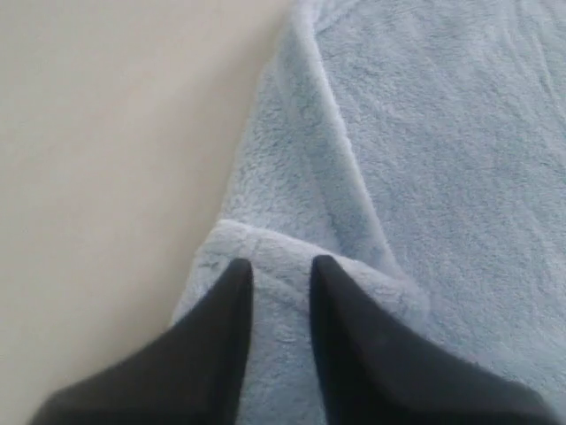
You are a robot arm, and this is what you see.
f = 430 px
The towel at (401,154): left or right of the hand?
It's right for the towel at (401,154).
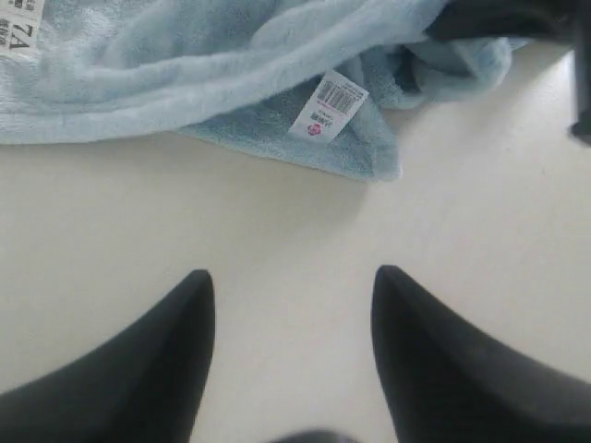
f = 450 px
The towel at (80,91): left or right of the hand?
It's left for the towel at (80,91).
